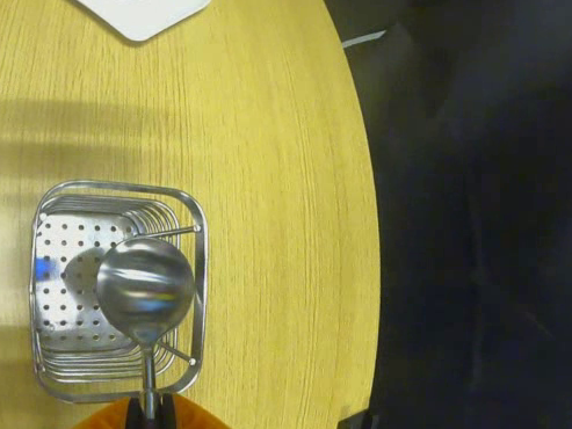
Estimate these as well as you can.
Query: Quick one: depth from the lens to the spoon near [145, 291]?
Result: Roughly 0.126 m
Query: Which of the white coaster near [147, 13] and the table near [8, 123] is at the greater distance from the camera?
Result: The white coaster
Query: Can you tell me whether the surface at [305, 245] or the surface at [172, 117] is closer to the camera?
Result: The surface at [172, 117]
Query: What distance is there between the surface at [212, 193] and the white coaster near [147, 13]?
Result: Roughly 0.191 m
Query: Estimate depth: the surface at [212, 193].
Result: Roughly 0.281 m
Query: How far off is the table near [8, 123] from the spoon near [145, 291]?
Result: Roughly 0.175 m
